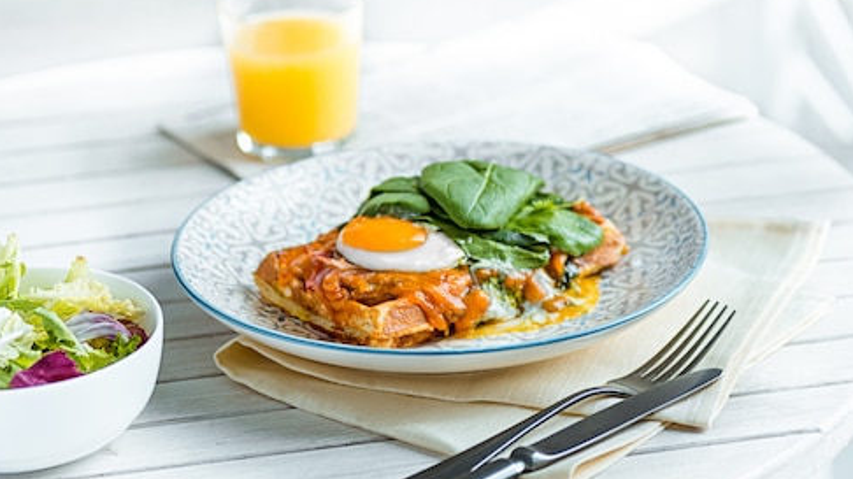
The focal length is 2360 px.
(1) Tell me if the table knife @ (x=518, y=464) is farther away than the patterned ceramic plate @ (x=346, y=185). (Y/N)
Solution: N
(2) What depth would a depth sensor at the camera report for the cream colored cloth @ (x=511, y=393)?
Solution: 44 in
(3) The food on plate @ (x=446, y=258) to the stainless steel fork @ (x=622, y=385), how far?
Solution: 4 in
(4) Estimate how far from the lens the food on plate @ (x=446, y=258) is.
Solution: 46 in
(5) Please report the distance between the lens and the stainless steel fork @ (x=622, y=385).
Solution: 44 in
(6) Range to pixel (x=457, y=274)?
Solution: 46 in
